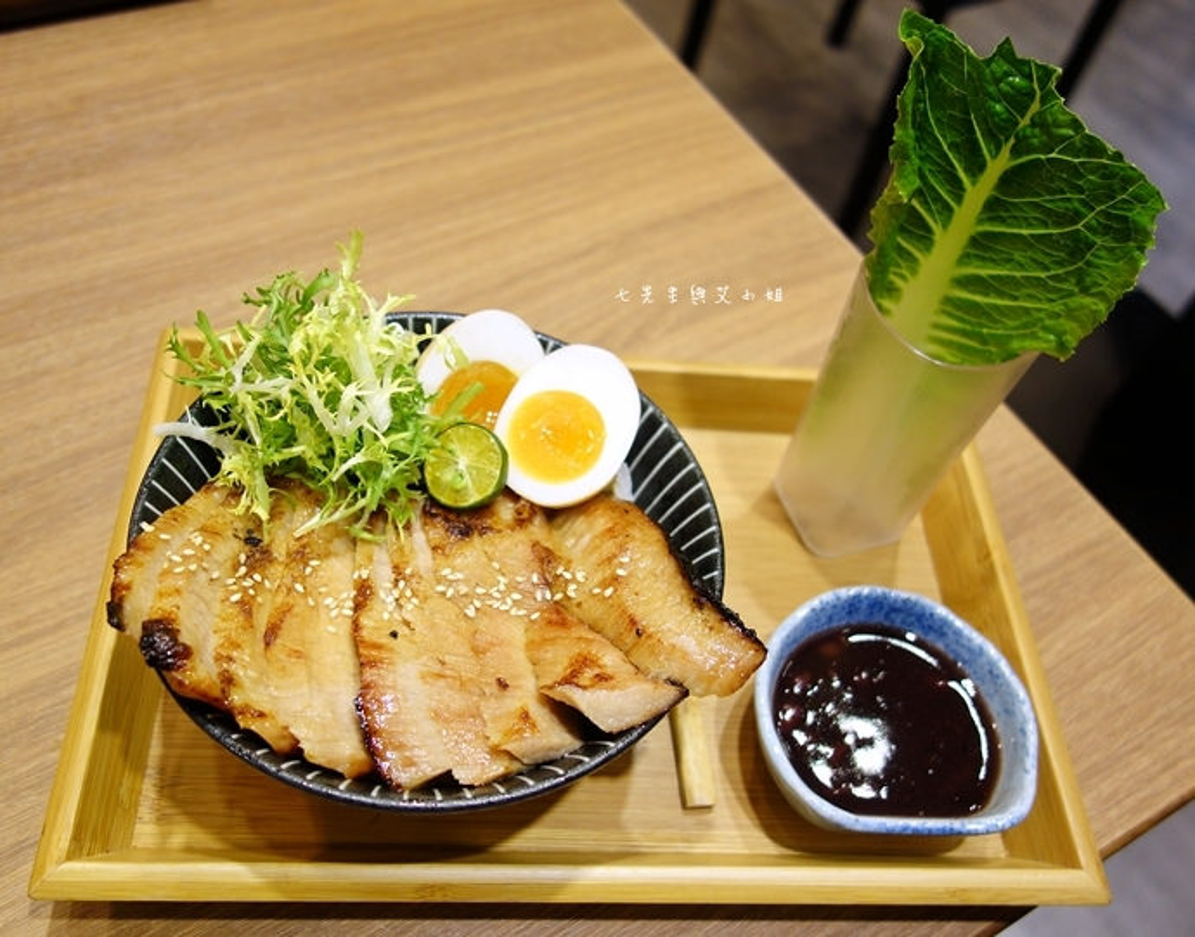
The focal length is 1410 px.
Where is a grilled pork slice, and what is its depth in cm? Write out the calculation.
Pixel: (309, 638)
Endpoints: (291, 485), (326, 766)
Span in pixels = sqrt((326 - 291)^2 + (766 - 485)^2) = 283 px
Physical span: about 8.3 cm
Distance from the camera = focal length * physical span / span in pixels = 1410 * 8.3 / 283 = 41.4 cm
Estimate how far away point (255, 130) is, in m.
0.631
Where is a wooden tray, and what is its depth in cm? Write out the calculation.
Pixel: (601, 820)
Endpoints: (47, 820), (1043, 681)
Span in pixels = sqrt((1043 - 47)^2 + (820 - 681)^2) = 1006 px
Physical span: about 30.9 cm
Distance from the camera = focal length * physical span / span in pixels = 1410 * 30.9 / 1006 = 43.3 cm
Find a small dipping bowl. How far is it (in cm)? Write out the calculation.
Pixel: (953, 648)
Endpoints: (773, 634), (1036, 783)
Span in pixels = sqrt((1036 - 773)^2 + (783 - 634)^2) = 302 px
Physical span: about 9.8 cm
Distance from the camera = focal length * physical span / span in pixels = 1410 * 9.8 / 302 = 45.8 cm
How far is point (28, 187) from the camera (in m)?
0.587
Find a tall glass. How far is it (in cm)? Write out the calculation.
Pixel: (880, 432)
Endpoints: (807, 546), (929, 359)
Span in pixels = sqrt((929 - 807)^2 + (546 - 359)^2) = 223 px
Physical span: about 7.8 cm
Distance from the camera = focal length * physical span / span in pixels = 1410 * 7.8 / 223 = 49.3 cm
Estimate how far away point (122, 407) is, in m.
0.518
